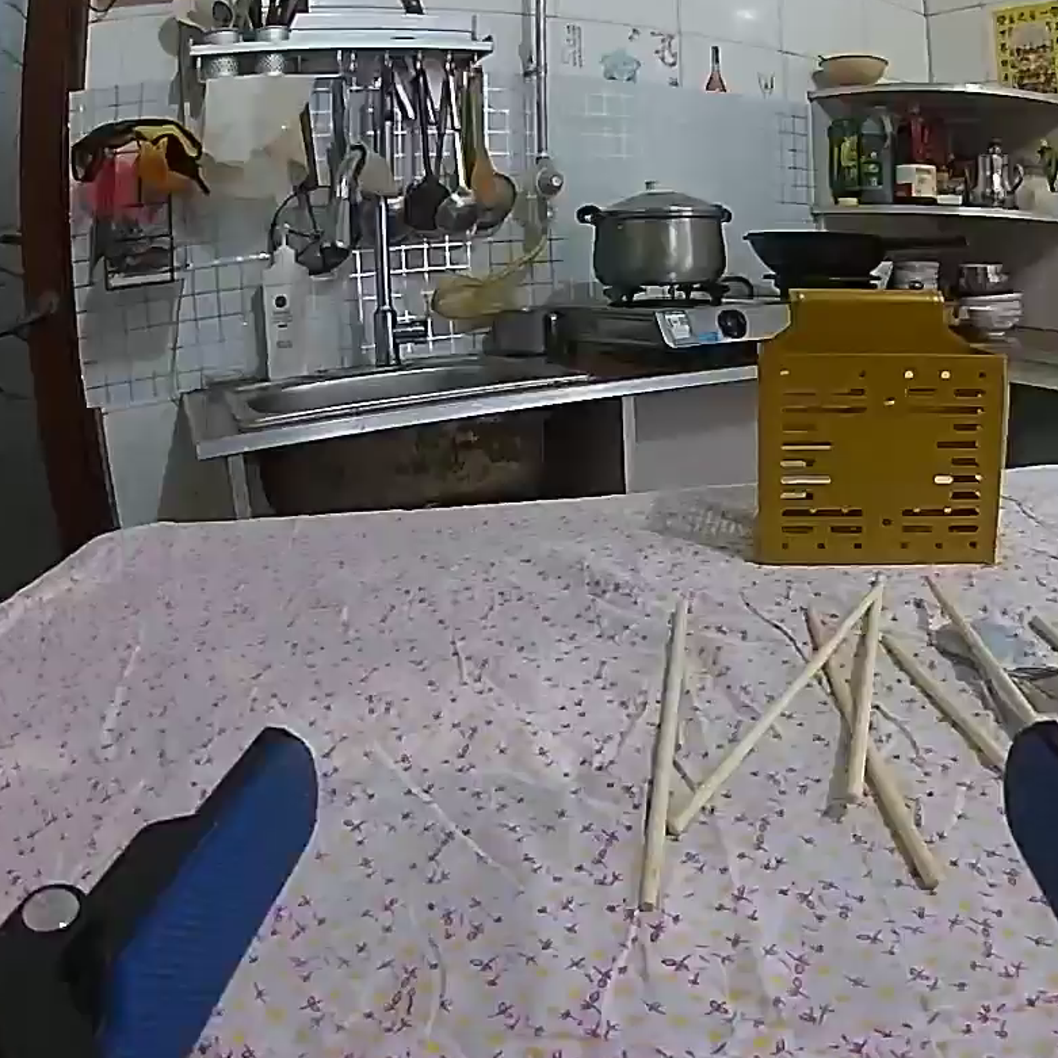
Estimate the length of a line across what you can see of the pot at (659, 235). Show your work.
Actual span ≈ 23.3 cm
Opposite edges: (595, 242), (723, 231)
Span in the image = √((723 - 595)² + (242 - 231)²) = 128 px
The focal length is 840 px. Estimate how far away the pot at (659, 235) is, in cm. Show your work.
Distance from the camera = focal length · actual span / span in the image = 840 · 23.3 / 128 = 152.9 cm
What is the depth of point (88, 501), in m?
1.309
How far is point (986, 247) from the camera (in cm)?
221.6
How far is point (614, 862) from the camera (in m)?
0.251
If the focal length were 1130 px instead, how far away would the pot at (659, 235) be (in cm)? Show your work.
Distance from the camera = focal length · actual span / span in the image = 1130 · 23.3 / 128 = 205.7 cm
